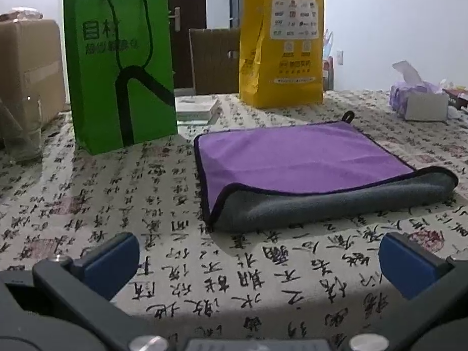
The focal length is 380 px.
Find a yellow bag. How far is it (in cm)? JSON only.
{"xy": [283, 3], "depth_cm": 76.9}
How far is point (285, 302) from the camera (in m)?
0.266
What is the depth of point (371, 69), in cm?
187.6
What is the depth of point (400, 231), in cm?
35.5
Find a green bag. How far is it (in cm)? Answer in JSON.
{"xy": [115, 28], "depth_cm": 55.2}
